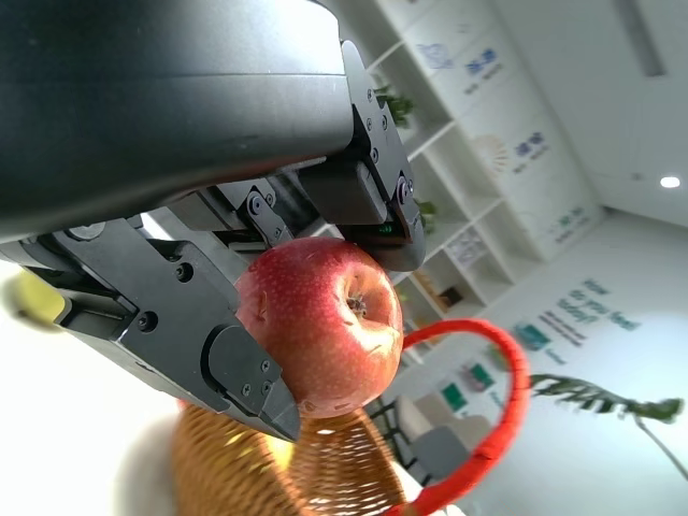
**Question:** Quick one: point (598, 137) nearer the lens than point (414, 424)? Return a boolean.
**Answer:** False

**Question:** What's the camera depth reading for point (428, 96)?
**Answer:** Along the camera's viewing axis, point (428, 96) is 353 cm out.

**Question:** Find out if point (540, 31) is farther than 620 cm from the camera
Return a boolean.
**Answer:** False

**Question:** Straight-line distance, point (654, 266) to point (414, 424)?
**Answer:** From point (654, 266) to point (414, 424) it is 212 cm.

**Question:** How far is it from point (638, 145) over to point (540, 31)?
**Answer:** The segment joining point (638, 145) and point (540, 31) has a length of 105 cm.

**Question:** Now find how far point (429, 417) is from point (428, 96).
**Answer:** From point (428, 96) to point (429, 417) it is 256 cm.

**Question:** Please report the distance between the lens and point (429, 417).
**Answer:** Measured from the camera, point (429, 417) is 315 cm away.

